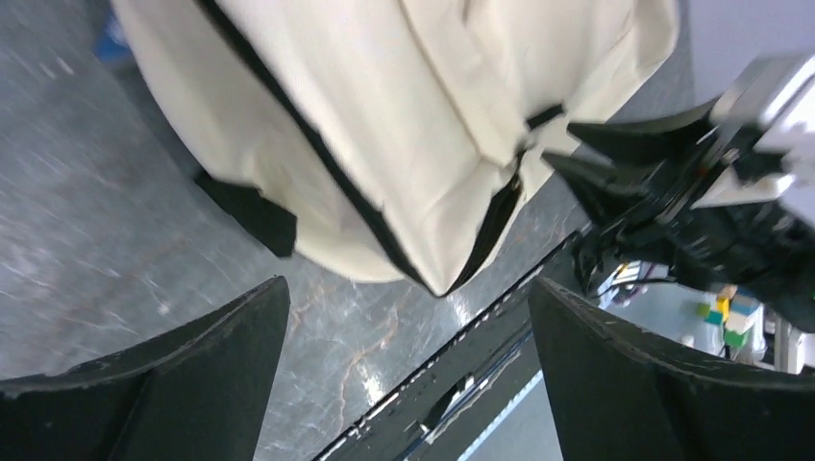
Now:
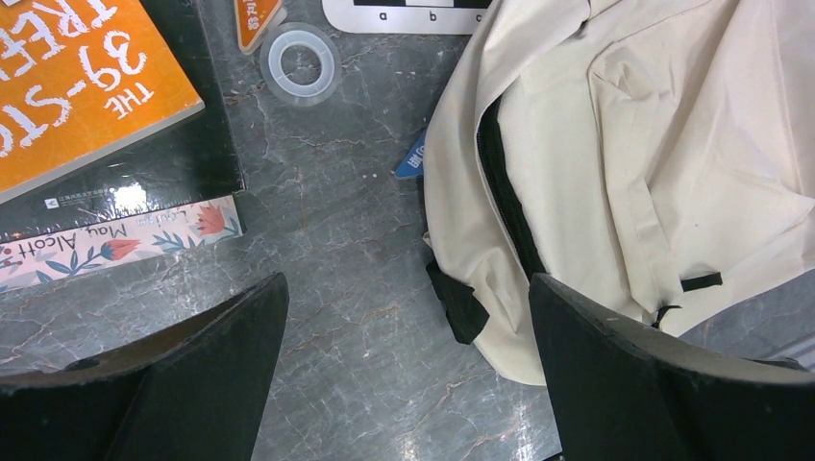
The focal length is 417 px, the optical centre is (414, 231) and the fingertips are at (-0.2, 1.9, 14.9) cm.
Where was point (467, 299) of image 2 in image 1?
[257, 203]
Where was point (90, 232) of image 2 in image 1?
out of view
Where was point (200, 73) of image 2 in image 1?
out of view
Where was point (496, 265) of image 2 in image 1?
[277, 152]
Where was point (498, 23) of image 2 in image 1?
out of view
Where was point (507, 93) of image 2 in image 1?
out of view
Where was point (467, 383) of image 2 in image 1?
[319, 302]
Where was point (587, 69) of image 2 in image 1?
out of view
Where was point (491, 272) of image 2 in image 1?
[277, 163]
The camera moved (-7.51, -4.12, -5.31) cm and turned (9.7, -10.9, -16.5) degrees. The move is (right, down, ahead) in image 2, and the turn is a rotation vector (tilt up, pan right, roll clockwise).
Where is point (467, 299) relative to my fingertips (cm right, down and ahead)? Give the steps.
Match in image 1: (257, 203)
Lens distortion: small
Without the rotation = (257, 203) rotated by (-9.7, 10.9, 16.5) degrees = (346, 242)
Parallax in x = 346 - 467 = -121 px
Pixels from centre = 346 - 414 = -68 px
Depth = (focal length * move right - pixels from centre * move ahead) / parallax = (417 * (-7.51) - (-68) * (-5.31)) / (-121) = (-3131.67 - 361.08) / (-121) = -3492.75 / (-121) = 28.9 cm
Right of the camera = (x - centre x) * depth / focal length = (467 - 414) * 28.9 / 417 = 3.7 cm
Down from the camera = (y - centre y) * depth / focal length = (299 - 231) * 28.9 / 417 = 4.7 cm
From the fingertips = (right, down, depth) - fingertips = (3.7, 4.7, 28.9) - (-0.2, 1.9, 14.9) = (3.9, 2.8, 14.0) cm
If I closed now, would that point be between the fingertips? no
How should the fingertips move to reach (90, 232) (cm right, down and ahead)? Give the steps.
Match in image 1: out of view, so can't triangulate
Depth by eye: about 21.3 cm
Right of the camera: about -16.8 cm
Down from the camera: about 0.0 cm
From the fingertips = (right, down, depth) - fingertips = (-16.8, 0.0, 21.3) - (-0.2, 1.9, 14.9) = (-16.6, -1.9, 6.4) cm
If I closed now, would that point be between the fingertips? no
